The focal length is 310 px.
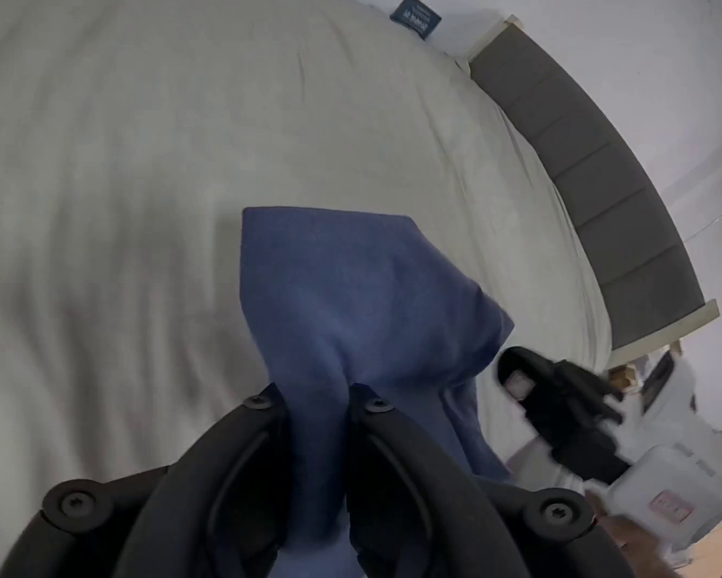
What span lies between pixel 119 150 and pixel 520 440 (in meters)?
0.470

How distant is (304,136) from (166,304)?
0.190 metres

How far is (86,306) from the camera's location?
0.112 metres

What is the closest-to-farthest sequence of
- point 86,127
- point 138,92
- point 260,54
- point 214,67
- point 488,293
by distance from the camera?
point 86,127
point 138,92
point 214,67
point 260,54
point 488,293

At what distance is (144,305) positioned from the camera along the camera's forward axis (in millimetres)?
134

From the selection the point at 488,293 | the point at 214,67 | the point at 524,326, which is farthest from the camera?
the point at 524,326

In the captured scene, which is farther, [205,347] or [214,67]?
[214,67]

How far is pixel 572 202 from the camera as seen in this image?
702 mm

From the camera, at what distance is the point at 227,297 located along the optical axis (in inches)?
6.56

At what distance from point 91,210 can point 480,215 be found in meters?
0.445

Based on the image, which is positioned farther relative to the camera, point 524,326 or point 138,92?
point 524,326

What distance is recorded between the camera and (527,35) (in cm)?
75.8

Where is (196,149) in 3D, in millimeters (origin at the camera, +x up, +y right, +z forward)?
(95, -113, 178)

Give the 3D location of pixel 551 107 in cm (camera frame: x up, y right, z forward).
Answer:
(52.8, 60.9, 72.6)

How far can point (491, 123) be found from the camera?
69.5cm

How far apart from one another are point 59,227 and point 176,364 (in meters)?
0.101

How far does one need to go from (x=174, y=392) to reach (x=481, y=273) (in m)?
0.339

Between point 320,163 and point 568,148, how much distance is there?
83.1cm

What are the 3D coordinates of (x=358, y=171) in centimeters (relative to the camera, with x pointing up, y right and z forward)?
(11.3, -0.1, 28.1)

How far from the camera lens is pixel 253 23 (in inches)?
10.48

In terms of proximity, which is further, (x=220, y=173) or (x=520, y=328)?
(x=520, y=328)

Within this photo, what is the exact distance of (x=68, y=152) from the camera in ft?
0.377

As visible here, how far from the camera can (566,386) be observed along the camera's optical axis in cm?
18.3
